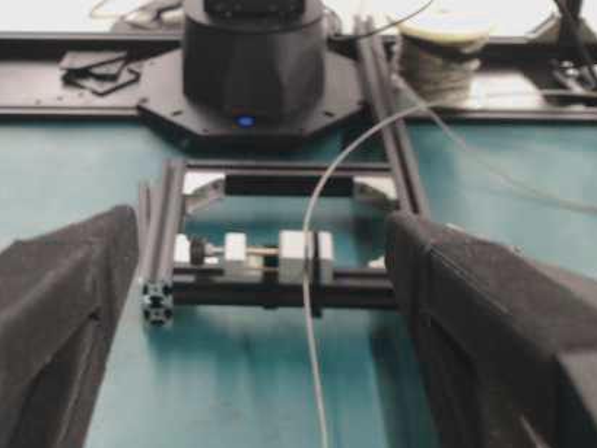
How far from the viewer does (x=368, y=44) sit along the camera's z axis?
2.993ft

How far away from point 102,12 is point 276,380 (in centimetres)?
63.1

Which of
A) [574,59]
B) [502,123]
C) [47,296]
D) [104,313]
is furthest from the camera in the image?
[574,59]

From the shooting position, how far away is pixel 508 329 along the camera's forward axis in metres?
0.106

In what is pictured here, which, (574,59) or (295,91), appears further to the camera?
(574,59)

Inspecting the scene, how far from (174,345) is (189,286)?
0.038 metres

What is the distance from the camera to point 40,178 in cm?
71.7

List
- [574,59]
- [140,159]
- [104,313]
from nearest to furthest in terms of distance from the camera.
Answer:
[104,313], [140,159], [574,59]

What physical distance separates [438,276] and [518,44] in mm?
853

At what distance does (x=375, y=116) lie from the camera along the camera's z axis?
78.6 centimetres

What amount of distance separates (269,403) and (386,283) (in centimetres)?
11.0

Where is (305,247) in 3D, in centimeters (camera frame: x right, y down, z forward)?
(0.4, 1.5, 58.0)

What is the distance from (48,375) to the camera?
13.4 cm

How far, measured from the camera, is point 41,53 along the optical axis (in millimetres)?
914

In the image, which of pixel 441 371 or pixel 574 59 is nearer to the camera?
pixel 441 371

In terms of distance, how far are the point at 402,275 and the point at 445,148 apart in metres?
0.647

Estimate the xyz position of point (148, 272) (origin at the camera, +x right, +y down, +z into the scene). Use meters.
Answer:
(-0.094, 0.030, 0.578)

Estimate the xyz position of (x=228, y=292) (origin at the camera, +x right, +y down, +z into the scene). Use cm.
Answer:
(-4.4, 4.3, 58.1)

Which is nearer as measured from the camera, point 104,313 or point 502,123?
point 104,313

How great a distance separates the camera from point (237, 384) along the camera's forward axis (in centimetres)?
53.9

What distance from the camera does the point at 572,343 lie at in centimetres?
9.8

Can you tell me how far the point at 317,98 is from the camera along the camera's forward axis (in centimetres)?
81.2

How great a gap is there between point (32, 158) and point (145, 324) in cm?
23.6
